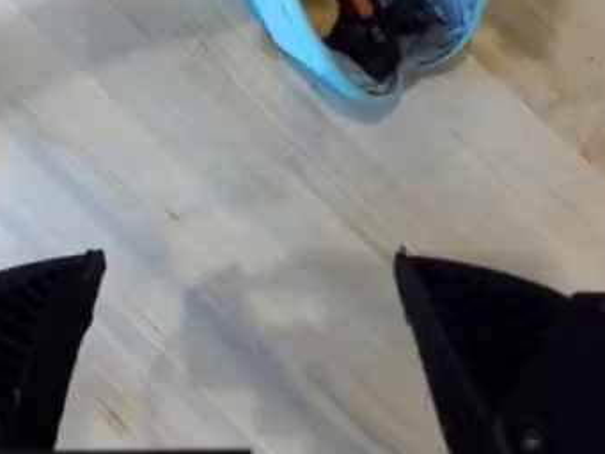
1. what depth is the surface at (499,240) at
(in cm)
43.3cm, roughly.
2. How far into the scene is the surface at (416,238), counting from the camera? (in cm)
Its depth is about 43.2cm.
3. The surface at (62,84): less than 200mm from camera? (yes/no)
no
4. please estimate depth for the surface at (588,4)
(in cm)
That's 43.4cm.
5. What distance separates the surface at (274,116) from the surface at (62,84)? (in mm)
Just about 146mm.
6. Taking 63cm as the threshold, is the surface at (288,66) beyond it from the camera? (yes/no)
no
